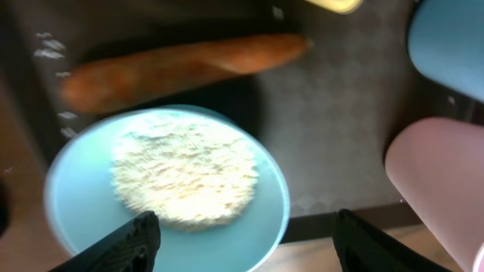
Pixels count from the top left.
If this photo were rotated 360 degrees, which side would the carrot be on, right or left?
Left
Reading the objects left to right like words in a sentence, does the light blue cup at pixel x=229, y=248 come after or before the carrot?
After
